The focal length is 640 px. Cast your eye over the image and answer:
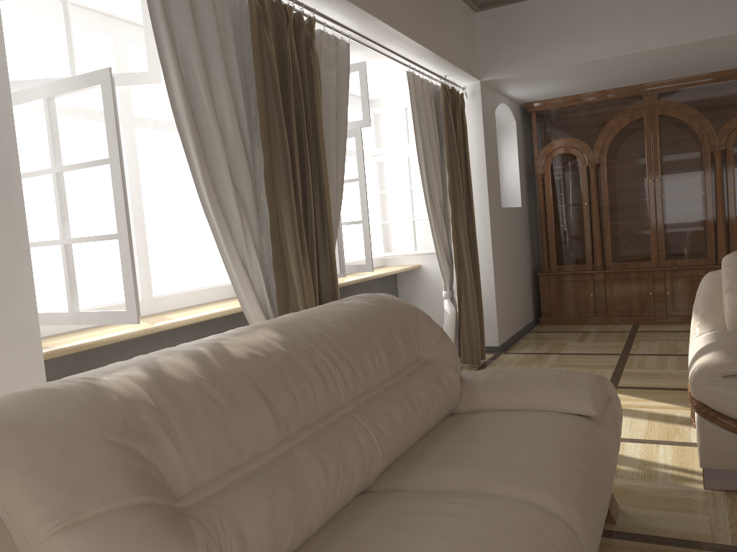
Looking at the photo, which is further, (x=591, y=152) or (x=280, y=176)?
(x=591, y=152)

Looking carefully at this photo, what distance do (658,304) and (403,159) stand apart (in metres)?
2.85

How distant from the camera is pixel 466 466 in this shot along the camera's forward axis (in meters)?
1.76

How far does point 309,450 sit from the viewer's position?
1513 mm

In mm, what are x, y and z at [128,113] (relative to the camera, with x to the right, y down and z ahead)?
(-1205, -818, 3204)

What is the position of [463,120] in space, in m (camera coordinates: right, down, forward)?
(0.77, -1.26, 5.15)

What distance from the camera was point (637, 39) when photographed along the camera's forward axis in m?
4.76

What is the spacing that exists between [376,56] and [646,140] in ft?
10.4

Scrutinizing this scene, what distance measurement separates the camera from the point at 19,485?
1.01 metres

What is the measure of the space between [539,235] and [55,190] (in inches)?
224

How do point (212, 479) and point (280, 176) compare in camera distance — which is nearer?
point (212, 479)

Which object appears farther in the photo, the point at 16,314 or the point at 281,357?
the point at 16,314

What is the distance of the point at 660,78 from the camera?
5851 millimetres

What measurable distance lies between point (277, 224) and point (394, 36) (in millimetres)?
1746

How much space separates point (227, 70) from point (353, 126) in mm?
1635

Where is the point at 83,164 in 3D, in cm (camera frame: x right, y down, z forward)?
(-105, -41, 234)

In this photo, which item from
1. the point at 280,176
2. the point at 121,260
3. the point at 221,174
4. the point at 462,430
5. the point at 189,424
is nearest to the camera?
the point at 189,424

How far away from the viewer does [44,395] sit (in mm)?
1186

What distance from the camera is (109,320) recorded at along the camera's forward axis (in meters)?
2.37

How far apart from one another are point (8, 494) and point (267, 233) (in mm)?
1948

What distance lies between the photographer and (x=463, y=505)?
151 cm

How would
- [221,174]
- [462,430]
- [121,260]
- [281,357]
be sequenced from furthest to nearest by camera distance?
1. [221,174]
2. [121,260]
3. [462,430]
4. [281,357]

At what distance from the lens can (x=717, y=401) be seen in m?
2.47
